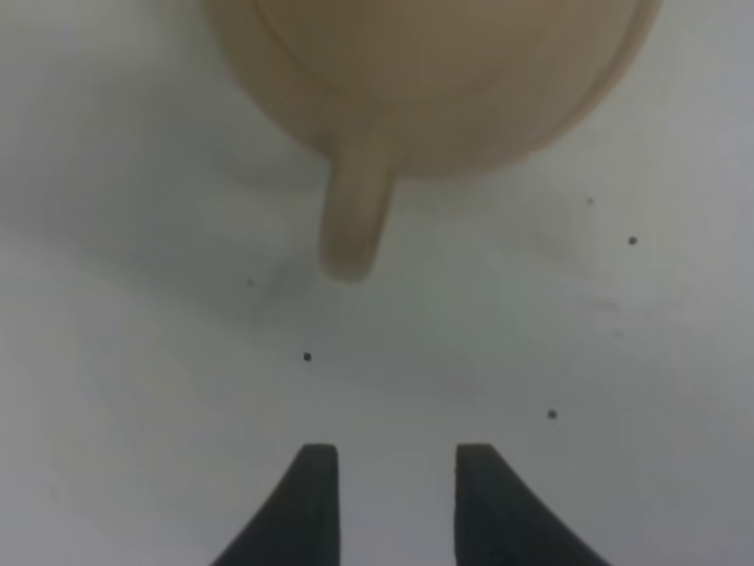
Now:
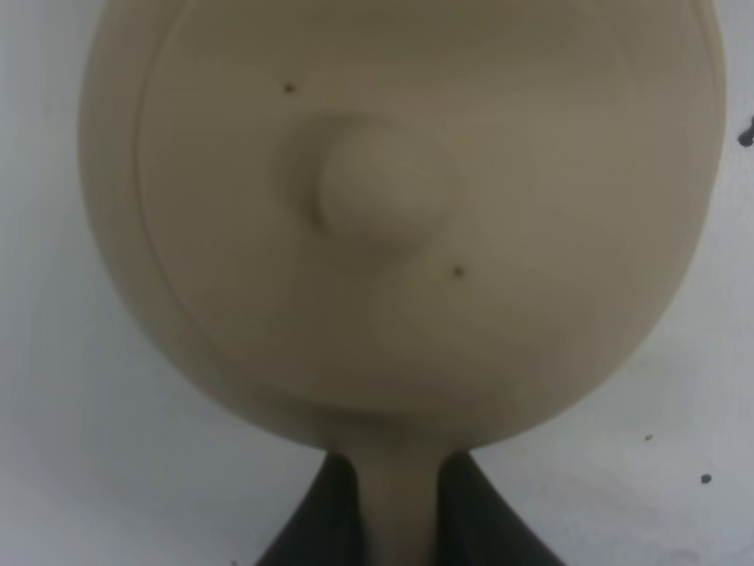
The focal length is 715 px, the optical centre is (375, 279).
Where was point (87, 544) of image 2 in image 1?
[122, 262]
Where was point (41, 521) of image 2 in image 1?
[84, 240]
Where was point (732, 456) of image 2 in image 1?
[656, 218]
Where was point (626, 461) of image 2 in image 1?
[572, 217]
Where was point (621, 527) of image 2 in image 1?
[560, 274]
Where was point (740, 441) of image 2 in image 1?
[664, 205]
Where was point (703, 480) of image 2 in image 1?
[630, 241]
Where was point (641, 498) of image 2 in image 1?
[580, 250]
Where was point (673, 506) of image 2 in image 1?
[604, 258]
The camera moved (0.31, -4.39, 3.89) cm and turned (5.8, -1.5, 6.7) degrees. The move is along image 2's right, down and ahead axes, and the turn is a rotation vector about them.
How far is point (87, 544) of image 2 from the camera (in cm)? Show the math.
Same point in image 1: (122, 262)
Lens distortion: small
With the camera's turn undone = (122, 262) rotated by (-5.8, 1.5, -6.7) degrees = (146, 363)
Shift in y = 363 - 544 = -181 px
Pixels from centre = 363 - 279 = 84 px
Depth = (focal length * move down - pixels from centre * move ahead) / shift = (715 * (-4.39) - 84 * 3.89) / (-181) = (-3138.85 - 326.76) / (-181) = -3465.61 / (-181) = 19.1 cm
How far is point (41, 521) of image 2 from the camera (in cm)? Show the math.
Same point in image 1: (84, 240)
Lens distortion: small
With the camera's turn undone = (84, 240) rotated by (-5.8, 1.5, -6.7) degrees = (107, 345)
Shift in y = 345 - 521 = -176 px
Pixels from centre = 345 - 279 = 66 px
Depth = (focal length * move down - pixels from centre * move ahead) / shift = (715 * (-4.39) - 66 * 3.89) / (-176) = (-3138.85 - 256.74) / (-176) = -3395.59 / (-176) = 19.3 cm
